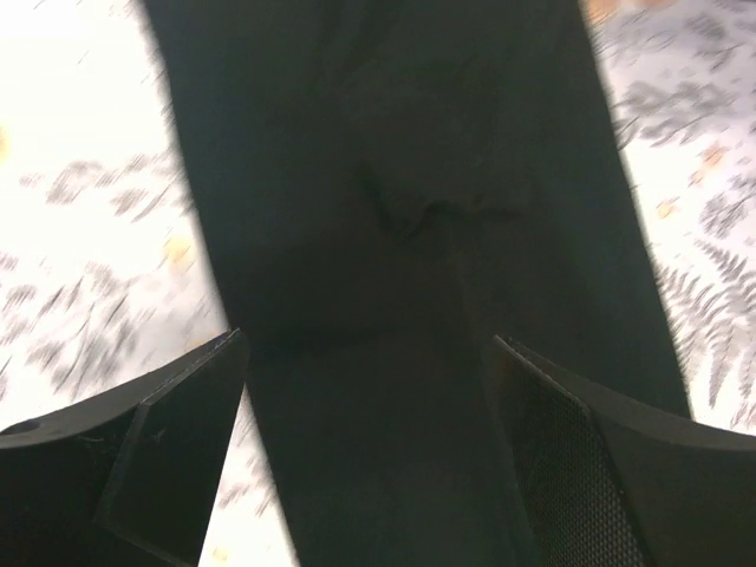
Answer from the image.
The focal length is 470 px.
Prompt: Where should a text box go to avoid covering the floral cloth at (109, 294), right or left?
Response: right

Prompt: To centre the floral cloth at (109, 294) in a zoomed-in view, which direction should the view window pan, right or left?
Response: left

